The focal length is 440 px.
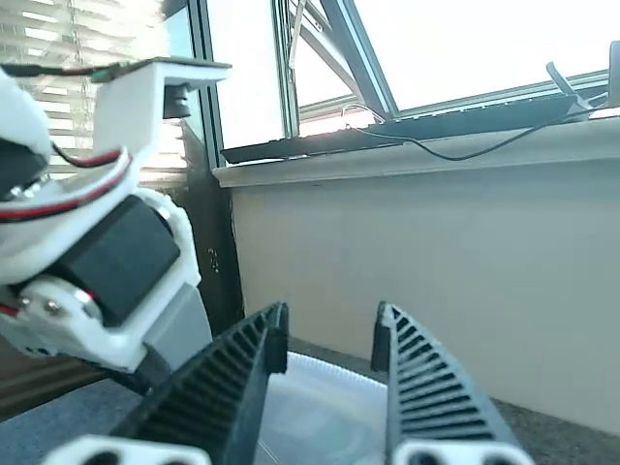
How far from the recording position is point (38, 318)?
110 mm

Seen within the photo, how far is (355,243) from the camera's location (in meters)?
0.568

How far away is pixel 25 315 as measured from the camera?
0.367ft

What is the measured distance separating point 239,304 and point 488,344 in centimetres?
44.6

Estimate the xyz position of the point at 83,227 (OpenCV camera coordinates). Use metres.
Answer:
(-0.060, -0.001, 0.111)

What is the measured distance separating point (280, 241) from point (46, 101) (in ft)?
1.187

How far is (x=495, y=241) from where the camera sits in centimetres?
43.6

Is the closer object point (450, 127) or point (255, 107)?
point (450, 127)

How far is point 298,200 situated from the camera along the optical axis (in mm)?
626

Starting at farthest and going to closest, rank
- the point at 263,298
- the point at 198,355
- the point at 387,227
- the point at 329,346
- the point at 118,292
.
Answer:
the point at 263,298 > the point at 329,346 > the point at 387,227 > the point at 118,292 > the point at 198,355

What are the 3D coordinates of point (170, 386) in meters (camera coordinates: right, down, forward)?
(-0.031, 0.031, 0.089)

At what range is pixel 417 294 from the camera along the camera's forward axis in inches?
20.32

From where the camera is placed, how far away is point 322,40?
1027mm

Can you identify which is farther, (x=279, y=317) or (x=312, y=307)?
(x=312, y=307)

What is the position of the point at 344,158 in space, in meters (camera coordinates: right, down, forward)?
(0.026, -0.084, 0.493)

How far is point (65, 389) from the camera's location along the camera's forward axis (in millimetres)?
605

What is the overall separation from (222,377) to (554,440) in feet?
1.326

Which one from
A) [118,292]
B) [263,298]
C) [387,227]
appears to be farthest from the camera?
[263,298]

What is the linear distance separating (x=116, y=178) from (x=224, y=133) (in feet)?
2.079

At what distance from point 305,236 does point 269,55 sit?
363mm

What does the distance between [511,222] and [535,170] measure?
0.179ft

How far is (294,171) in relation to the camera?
0.563 metres

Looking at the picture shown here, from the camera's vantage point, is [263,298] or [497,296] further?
[263,298]
